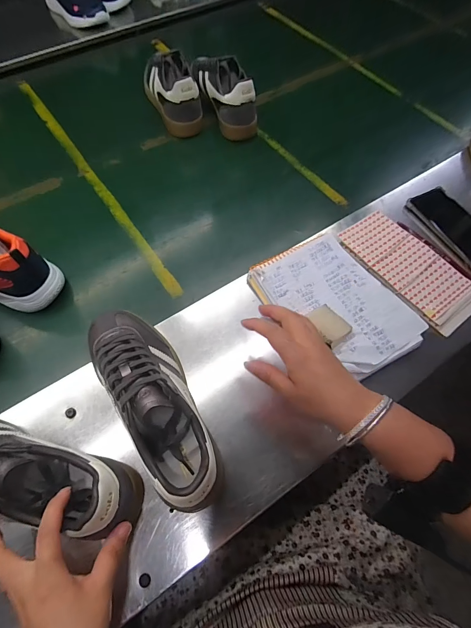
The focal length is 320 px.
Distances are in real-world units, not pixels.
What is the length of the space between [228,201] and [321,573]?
577 millimetres

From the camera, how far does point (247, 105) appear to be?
0.64 m

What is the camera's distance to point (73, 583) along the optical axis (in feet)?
0.78

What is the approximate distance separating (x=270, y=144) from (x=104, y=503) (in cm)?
68.2

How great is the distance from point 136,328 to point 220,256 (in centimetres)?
20.9

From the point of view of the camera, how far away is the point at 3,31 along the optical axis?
1625 millimetres

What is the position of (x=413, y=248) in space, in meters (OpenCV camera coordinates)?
(0.272, -0.098, 0.522)

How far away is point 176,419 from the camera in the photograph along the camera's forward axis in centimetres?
33.6

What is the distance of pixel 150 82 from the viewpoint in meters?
0.72

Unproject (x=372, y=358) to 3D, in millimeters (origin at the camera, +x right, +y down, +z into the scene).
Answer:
(175, 59, 424)

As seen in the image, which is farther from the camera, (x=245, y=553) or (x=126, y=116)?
(x=126, y=116)

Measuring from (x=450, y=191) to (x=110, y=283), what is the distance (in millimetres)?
594

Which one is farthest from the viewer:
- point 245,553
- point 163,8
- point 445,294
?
point 163,8

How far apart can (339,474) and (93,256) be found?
1.662ft

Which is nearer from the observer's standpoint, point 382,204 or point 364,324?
point 364,324

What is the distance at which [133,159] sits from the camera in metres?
0.65

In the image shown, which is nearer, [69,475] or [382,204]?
[69,475]

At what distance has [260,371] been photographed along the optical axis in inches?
12.94

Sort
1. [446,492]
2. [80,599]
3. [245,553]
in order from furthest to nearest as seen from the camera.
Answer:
[245,553], [446,492], [80,599]

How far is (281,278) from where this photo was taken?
0.48m

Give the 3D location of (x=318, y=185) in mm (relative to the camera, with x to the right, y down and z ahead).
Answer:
(153, -237, 632)

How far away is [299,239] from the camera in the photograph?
543 mm

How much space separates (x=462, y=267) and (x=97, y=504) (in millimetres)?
577
